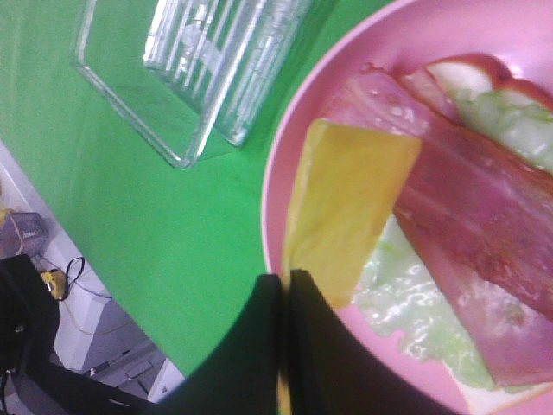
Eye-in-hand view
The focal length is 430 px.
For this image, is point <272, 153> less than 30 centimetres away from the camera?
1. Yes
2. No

1

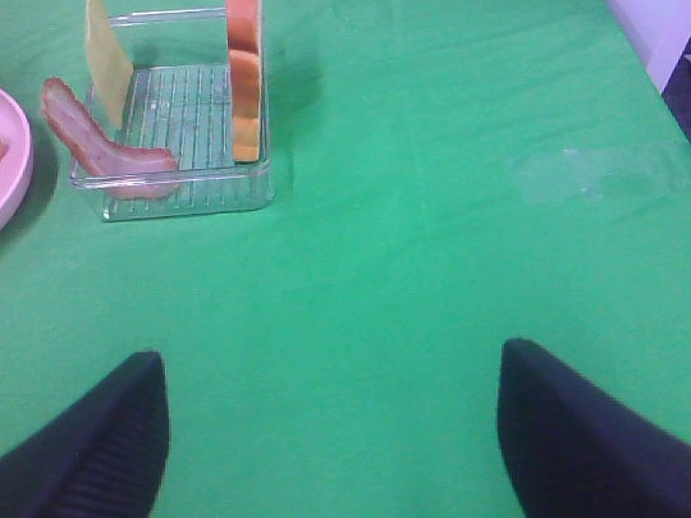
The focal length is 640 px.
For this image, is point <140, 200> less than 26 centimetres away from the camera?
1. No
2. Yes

1

